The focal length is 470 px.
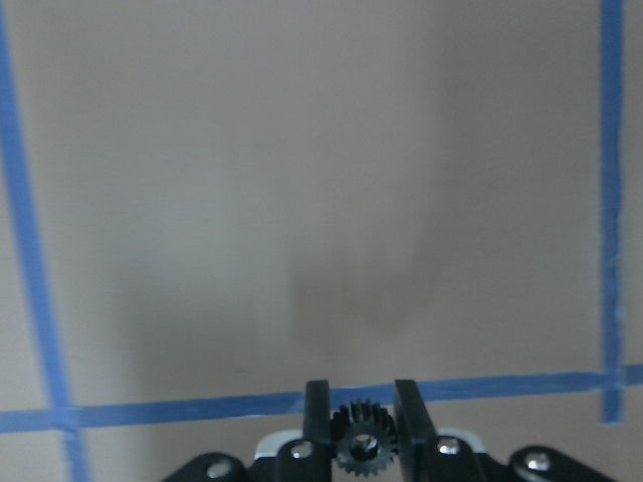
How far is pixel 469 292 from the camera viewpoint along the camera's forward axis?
20.2 centimetres

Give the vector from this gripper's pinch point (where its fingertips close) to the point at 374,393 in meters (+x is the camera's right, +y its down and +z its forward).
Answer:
(0.010, 0.009, 0.046)

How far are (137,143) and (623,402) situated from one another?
0.791ft

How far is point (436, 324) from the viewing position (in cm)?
20.3

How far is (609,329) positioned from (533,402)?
0.046 m

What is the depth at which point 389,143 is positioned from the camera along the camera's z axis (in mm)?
192

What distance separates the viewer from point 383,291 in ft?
0.657

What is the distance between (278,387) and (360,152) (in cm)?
10.7

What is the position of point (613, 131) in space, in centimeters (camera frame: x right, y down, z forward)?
(12.1, -4.7, 19.4)

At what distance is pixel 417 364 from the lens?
0.205m

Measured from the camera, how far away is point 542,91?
191 millimetres

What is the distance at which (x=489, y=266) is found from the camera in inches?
7.89

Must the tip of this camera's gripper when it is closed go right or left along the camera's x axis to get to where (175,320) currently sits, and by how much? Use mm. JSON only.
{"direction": "left", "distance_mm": 76}

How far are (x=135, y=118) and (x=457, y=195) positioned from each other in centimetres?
13.6

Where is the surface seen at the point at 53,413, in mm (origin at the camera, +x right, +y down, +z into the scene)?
(-118, 75, 203)

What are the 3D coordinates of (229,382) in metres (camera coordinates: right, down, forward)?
(-0.041, 0.061, 0.204)

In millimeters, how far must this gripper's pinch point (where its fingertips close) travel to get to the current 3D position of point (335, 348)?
45

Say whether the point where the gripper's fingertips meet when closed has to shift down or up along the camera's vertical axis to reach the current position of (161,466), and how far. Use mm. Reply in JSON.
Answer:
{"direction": "down", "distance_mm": 43}

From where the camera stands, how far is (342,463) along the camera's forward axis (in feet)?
0.354

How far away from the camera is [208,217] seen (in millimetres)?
194

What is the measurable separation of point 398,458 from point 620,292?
150mm

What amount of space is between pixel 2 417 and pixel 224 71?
0.581 feet
